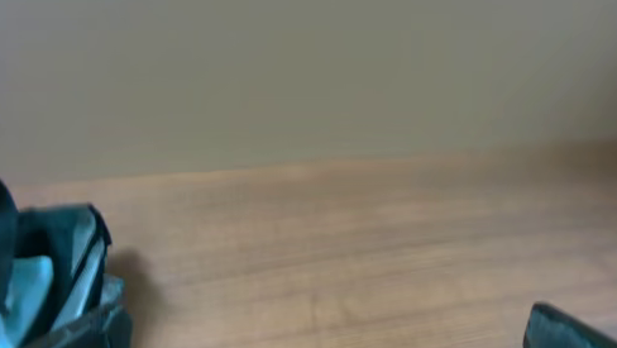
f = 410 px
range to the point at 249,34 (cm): 55.9
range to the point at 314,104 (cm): 63.3
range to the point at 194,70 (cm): 57.4
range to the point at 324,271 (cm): 48.7
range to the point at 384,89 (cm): 63.9
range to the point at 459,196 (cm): 61.7
